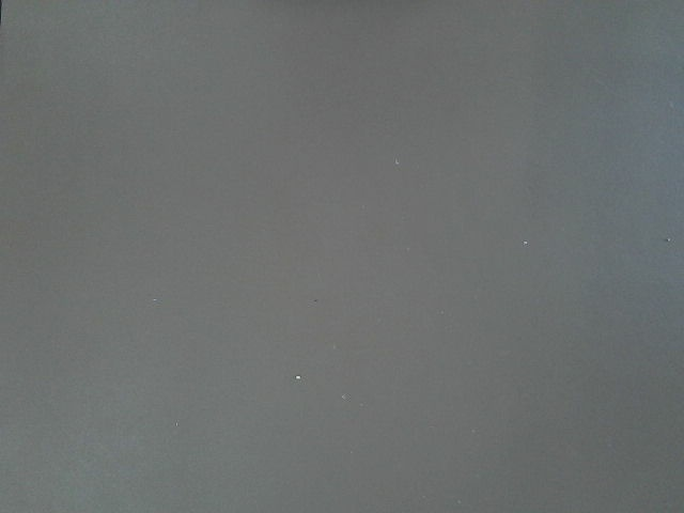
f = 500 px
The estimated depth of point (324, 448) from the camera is 15.2in.
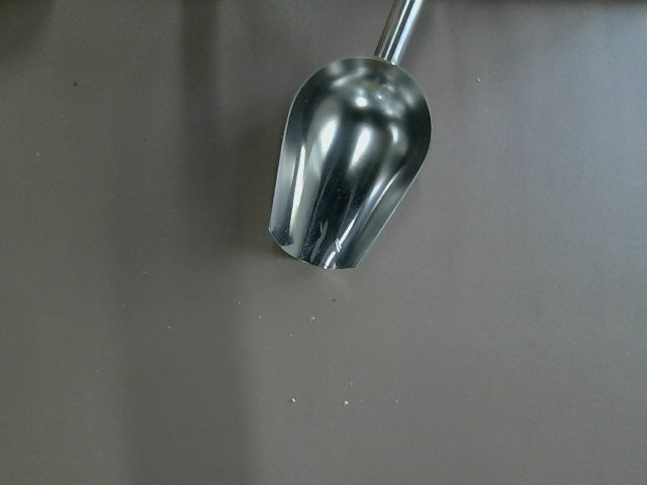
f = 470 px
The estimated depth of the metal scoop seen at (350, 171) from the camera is 12.8in.
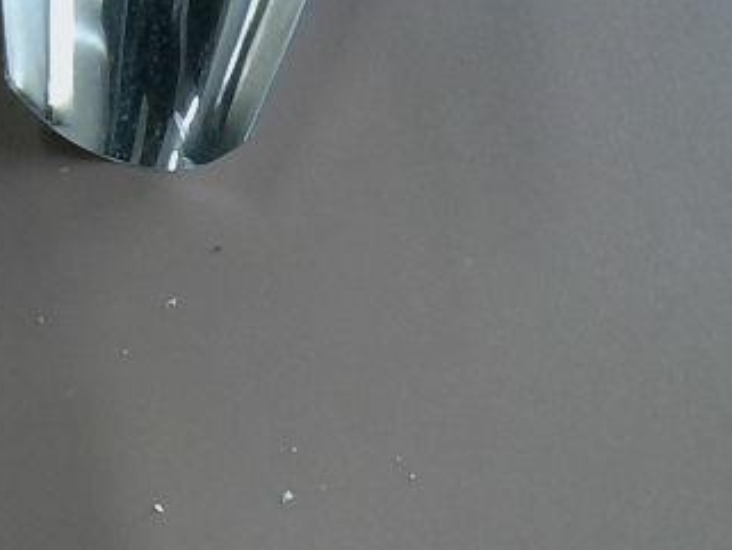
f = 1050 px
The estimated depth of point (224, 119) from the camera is 11.6in.
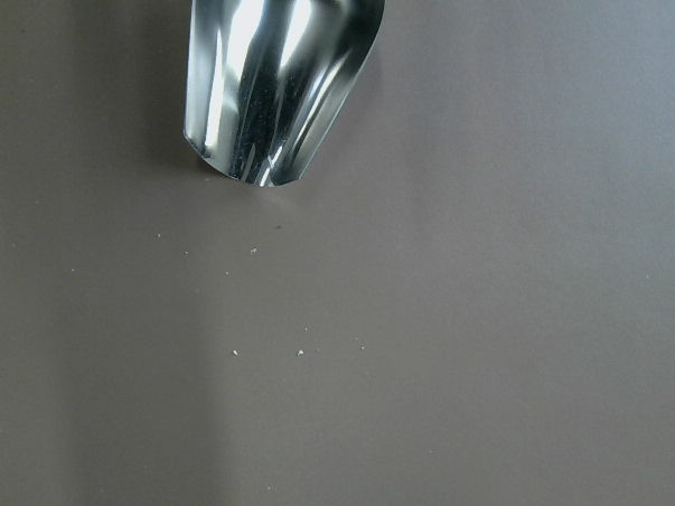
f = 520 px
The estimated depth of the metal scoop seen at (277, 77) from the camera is 11.0in.
